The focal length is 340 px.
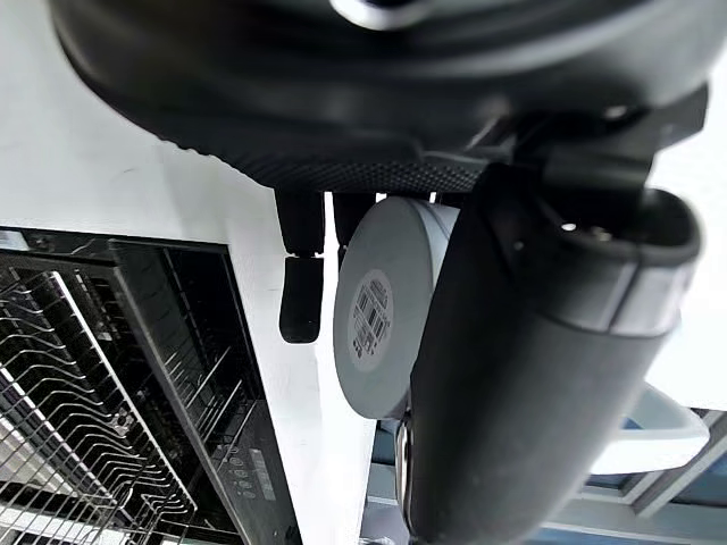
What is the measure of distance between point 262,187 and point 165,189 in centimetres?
7.0

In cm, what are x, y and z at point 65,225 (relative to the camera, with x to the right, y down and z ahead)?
(-19.4, -4.0, 20.8)

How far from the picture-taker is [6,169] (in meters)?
0.191

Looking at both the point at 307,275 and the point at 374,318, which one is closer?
the point at 374,318

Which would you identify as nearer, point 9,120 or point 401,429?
point 401,429

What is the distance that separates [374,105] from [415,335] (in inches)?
2.00

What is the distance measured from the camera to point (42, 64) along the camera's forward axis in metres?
0.153

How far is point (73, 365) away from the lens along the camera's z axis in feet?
1.126

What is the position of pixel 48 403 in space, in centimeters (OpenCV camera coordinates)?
(-36.8, 12.5, 37.2)

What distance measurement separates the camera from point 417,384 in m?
0.061

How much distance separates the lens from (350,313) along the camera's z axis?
112 millimetres

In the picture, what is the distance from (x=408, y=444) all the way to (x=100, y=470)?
57.7cm

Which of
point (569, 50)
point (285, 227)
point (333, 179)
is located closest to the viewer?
point (569, 50)

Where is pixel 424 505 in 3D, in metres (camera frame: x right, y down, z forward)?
(0.008, 0.039, 0.062)

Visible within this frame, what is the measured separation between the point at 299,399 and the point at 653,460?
183 millimetres

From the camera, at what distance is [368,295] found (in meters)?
0.101

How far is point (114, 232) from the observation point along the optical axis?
0.204 meters

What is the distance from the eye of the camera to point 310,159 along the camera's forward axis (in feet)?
0.242

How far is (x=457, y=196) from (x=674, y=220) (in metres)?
0.053

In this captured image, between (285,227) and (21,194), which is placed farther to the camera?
(21,194)

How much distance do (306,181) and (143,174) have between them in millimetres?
137

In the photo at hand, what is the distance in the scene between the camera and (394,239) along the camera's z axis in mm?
90

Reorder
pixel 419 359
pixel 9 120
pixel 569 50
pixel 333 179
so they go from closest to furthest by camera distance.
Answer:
pixel 569 50
pixel 419 359
pixel 333 179
pixel 9 120
